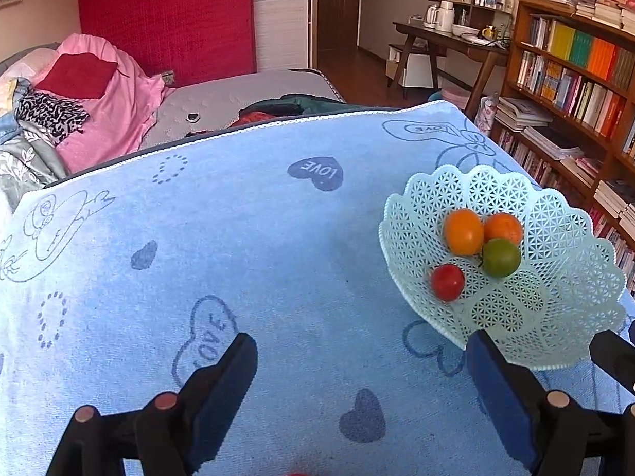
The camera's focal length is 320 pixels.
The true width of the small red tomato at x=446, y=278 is 27 millimetres.
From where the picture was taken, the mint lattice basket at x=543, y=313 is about 241 millimetres away.
